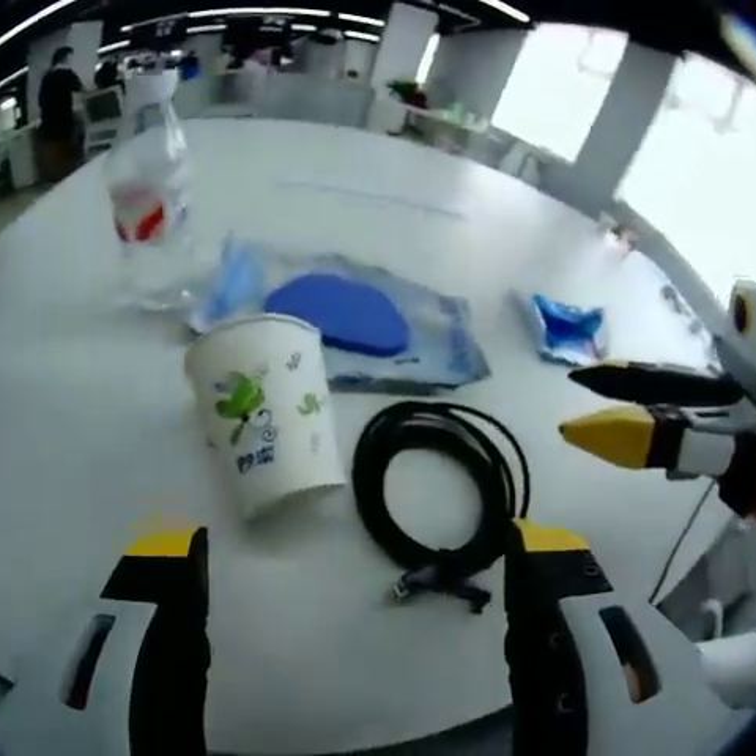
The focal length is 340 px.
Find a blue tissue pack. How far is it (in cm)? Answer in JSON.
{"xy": [569, 326], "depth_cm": 31.1}
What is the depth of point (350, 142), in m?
0.649
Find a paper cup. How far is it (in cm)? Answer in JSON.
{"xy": [265, 413], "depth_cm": 13.3}
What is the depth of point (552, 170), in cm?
204.0
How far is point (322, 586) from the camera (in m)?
0.146
